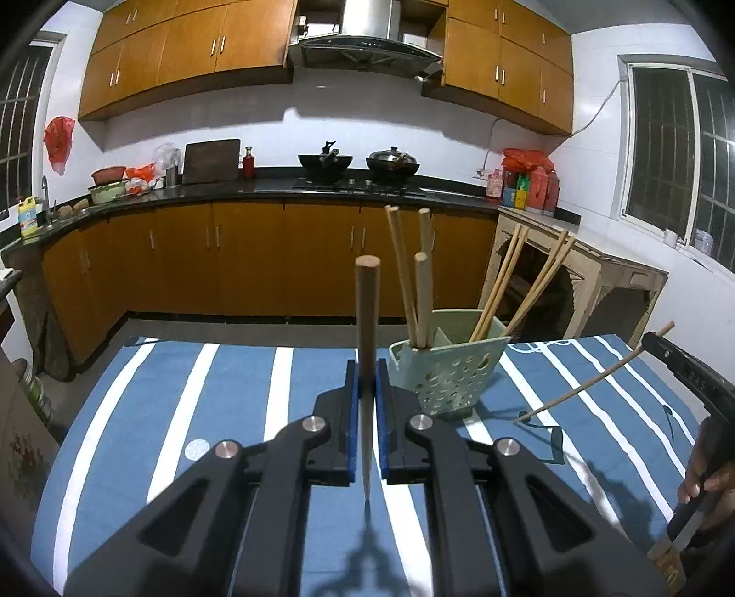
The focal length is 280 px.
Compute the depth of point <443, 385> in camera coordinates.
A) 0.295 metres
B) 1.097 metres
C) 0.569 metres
A
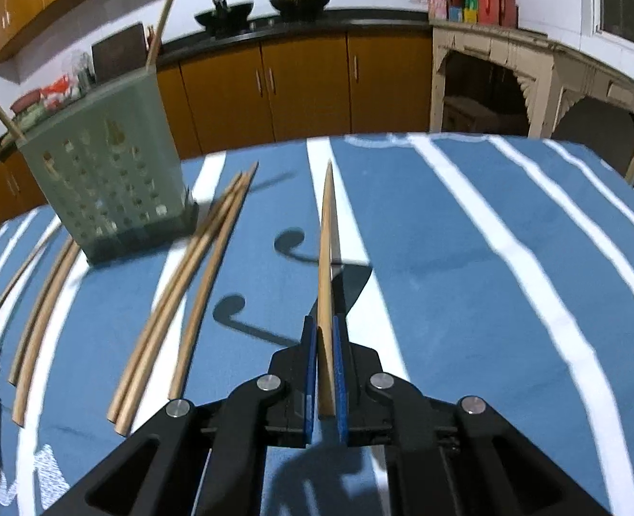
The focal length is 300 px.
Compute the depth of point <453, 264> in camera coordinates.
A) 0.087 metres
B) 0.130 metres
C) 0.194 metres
C
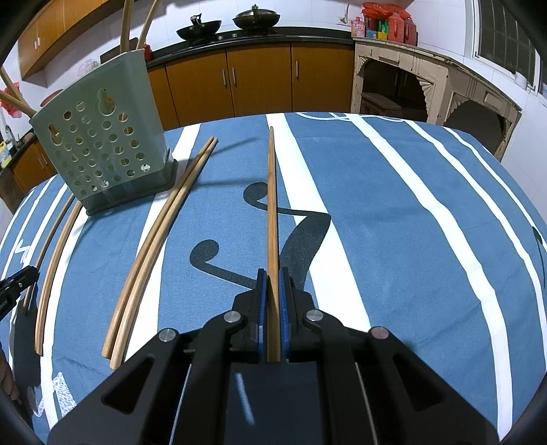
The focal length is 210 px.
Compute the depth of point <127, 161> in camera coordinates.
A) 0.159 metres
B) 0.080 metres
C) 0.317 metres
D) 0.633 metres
A
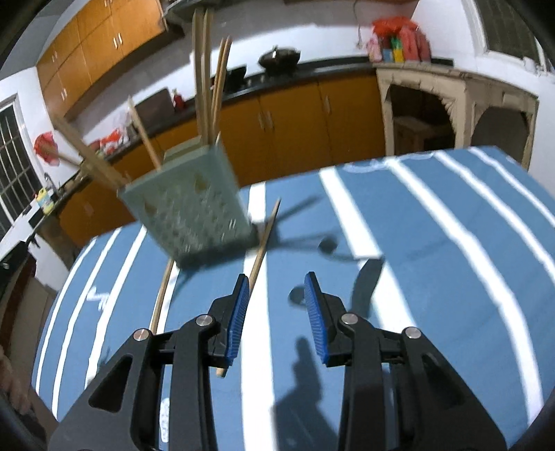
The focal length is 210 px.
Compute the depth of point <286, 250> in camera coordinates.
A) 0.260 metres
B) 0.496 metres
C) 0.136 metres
A
